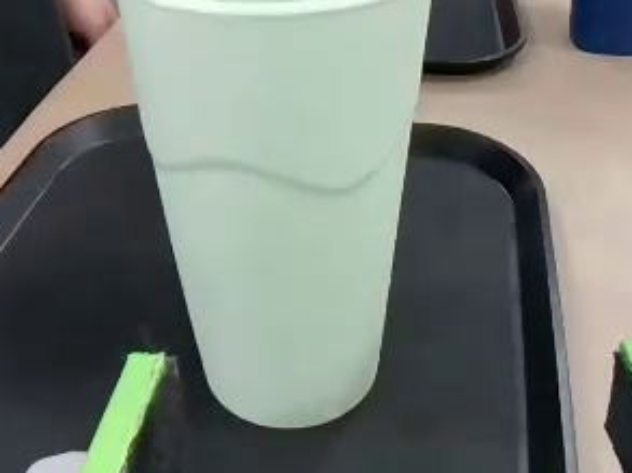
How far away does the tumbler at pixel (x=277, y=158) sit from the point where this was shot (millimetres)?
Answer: 192 millimetres.
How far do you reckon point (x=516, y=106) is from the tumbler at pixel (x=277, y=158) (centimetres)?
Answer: 30.2 centimetres.
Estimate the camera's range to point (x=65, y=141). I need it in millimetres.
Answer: 411 millimetres.
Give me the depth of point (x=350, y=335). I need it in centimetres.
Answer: 25.1 centimetres.
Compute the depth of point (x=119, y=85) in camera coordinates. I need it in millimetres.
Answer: 487 millimetres.
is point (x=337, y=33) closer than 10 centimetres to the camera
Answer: No.
